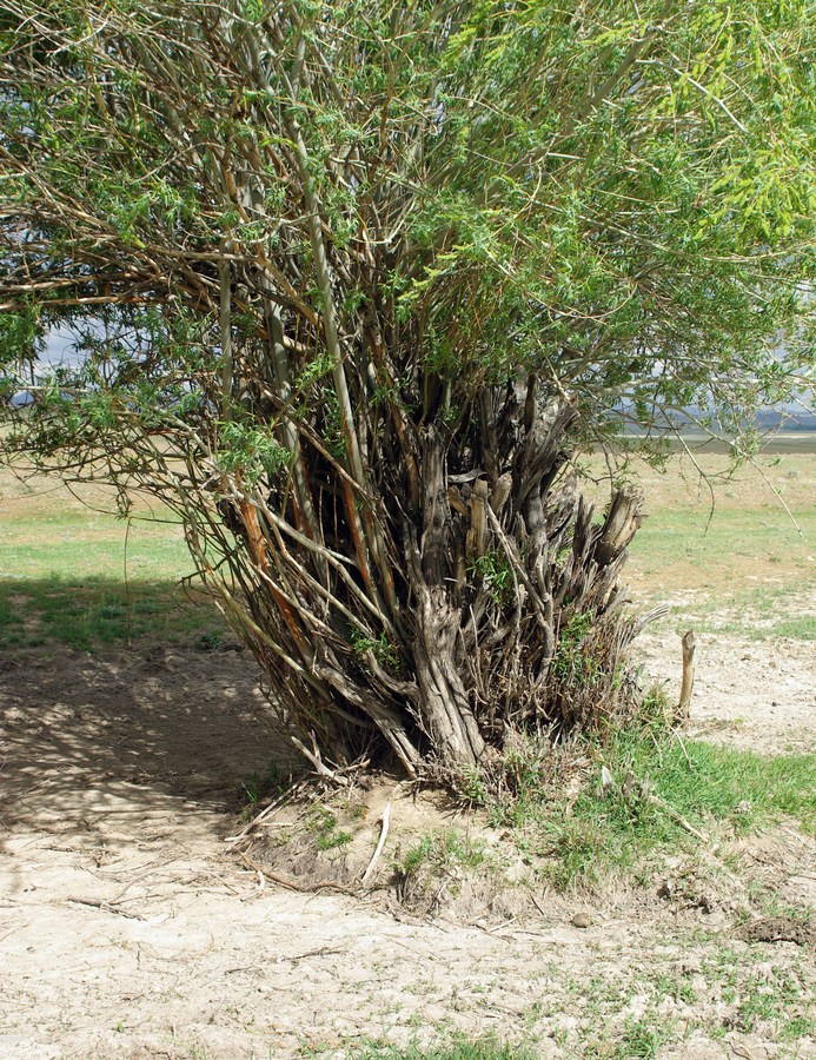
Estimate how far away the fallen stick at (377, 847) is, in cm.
465.4
